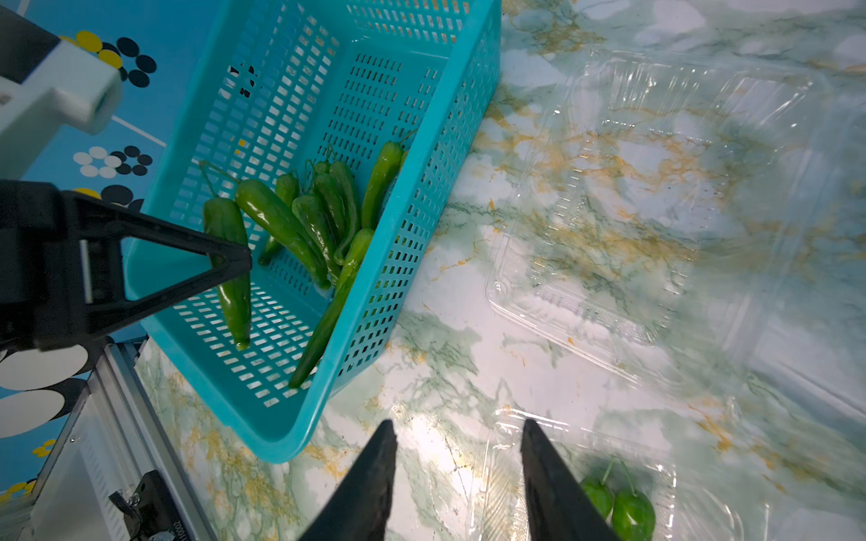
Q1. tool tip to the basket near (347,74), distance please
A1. 38.2 centimeters.

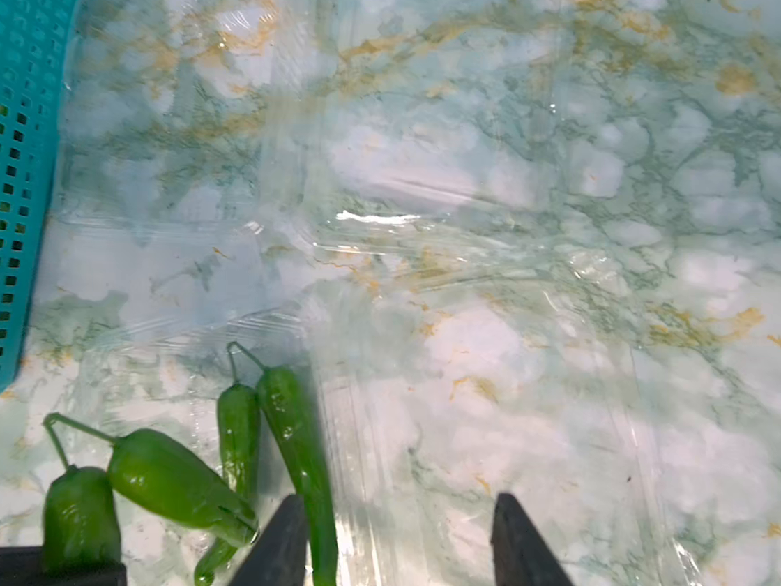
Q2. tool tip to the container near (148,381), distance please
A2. 22.7 centimeters.

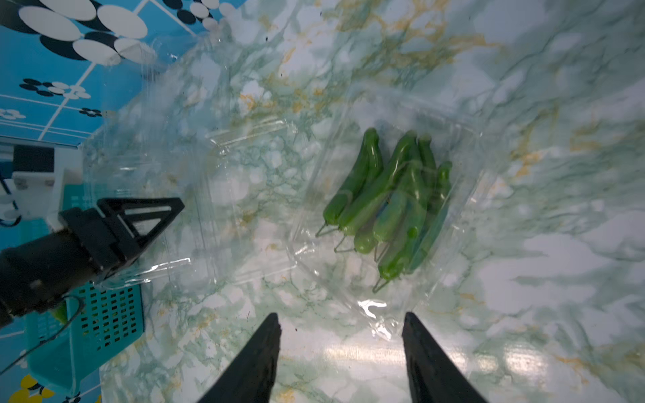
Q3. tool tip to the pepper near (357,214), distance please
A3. 11.4 centimeters.

